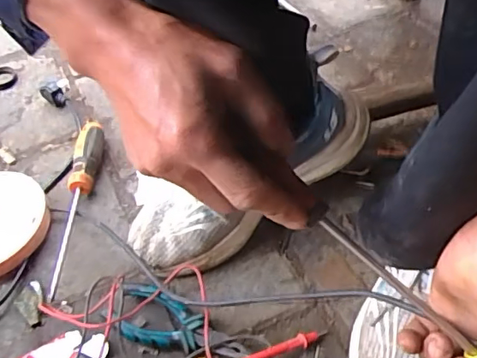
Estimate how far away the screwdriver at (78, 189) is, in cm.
58.5
